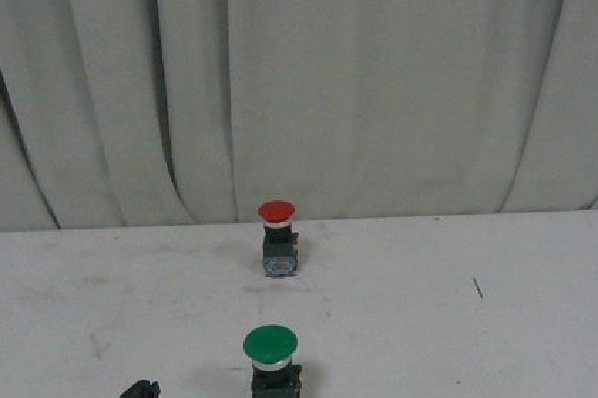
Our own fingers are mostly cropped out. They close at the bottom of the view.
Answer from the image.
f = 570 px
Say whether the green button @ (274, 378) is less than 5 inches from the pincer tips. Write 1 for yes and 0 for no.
0
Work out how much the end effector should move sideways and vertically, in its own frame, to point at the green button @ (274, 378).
left by 1.7 inches, down by 8.1 inches
